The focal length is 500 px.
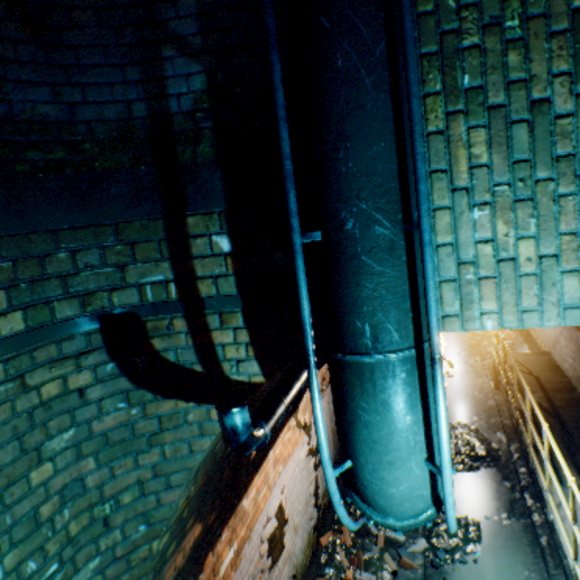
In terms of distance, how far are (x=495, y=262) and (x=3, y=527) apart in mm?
2523

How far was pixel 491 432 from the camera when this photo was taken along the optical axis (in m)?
10.7

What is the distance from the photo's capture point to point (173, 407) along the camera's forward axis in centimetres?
298

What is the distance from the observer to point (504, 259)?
2252 millimetres

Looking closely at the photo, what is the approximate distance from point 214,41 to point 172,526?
2.85m

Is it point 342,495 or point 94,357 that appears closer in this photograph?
point 94,357

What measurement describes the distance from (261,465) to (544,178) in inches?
161

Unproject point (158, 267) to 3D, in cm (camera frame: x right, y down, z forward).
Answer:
(-72, -13, 283)

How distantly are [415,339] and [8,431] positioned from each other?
1.89 m

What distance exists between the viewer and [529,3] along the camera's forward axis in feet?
6.58

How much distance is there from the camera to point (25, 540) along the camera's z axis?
2490 mm

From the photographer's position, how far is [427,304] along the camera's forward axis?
1.86m

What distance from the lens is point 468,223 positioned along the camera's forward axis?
2262mm

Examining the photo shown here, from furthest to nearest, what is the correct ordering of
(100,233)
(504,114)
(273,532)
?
(273,532)
(100,233)
(504,114)

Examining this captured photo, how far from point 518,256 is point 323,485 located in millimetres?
6450

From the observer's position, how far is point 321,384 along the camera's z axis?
7.85 metres

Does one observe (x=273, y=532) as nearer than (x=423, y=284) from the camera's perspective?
No

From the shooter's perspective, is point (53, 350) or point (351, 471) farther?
point (53, 350)

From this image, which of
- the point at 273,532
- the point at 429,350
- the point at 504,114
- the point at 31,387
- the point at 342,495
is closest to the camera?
the point at 429,350

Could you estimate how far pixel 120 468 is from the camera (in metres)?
2.92

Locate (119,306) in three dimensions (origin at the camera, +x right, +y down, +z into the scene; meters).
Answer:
(-0.92, 0.08, 2.82)

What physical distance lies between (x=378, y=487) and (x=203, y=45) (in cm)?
231

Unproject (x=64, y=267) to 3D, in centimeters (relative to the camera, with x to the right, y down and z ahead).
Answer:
(-114, -12, 266)
